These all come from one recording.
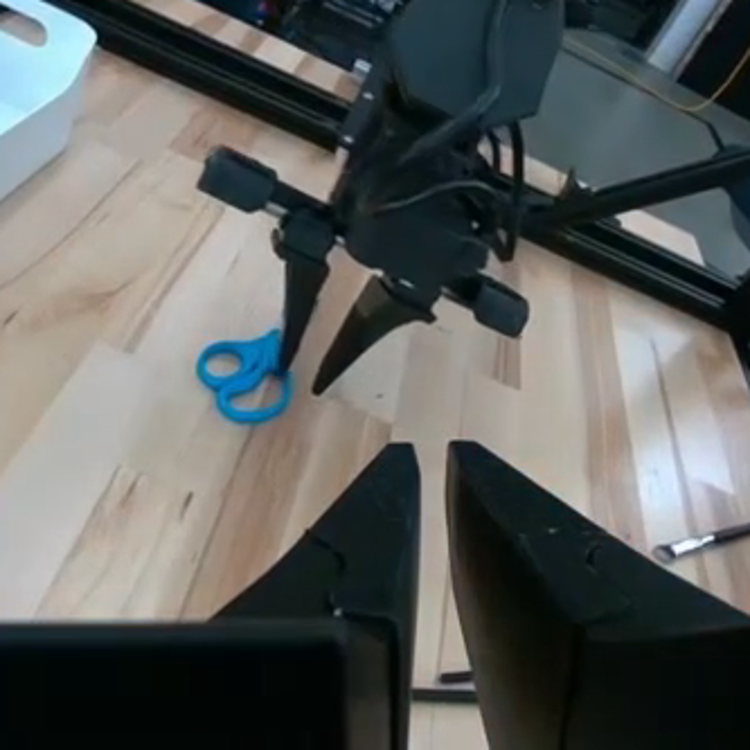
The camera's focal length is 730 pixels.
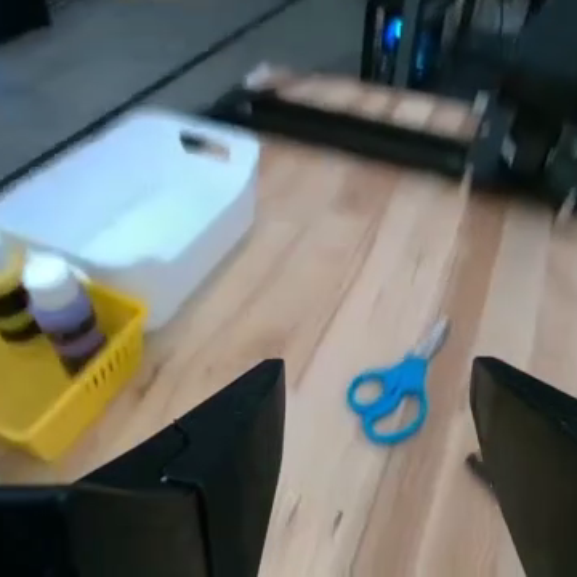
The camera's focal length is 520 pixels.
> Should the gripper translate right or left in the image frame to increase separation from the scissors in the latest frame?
left
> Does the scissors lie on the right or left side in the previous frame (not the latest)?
left
